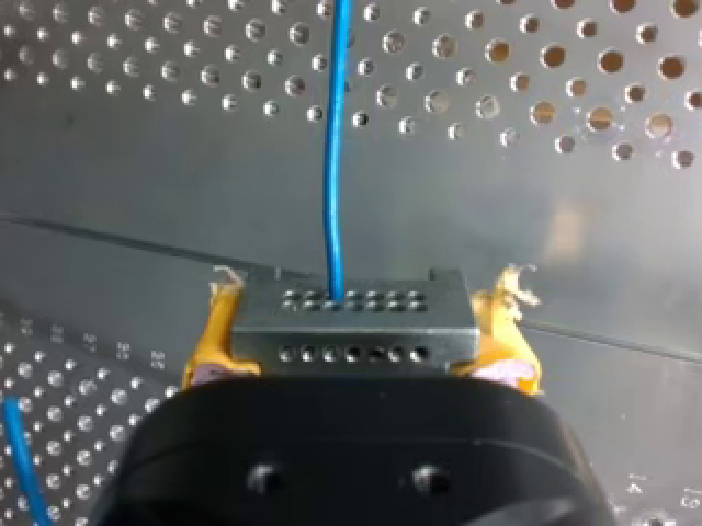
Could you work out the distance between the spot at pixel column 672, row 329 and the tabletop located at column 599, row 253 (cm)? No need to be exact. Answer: 4cm
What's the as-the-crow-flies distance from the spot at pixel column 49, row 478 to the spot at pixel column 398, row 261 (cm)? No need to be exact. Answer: 24cm
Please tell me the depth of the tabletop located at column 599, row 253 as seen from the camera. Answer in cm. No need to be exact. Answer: 25cm
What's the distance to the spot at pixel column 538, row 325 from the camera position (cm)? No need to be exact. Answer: 26cm
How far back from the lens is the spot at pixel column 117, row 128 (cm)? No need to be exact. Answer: 31cm
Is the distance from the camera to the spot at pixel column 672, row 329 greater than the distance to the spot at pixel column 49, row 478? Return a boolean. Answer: false
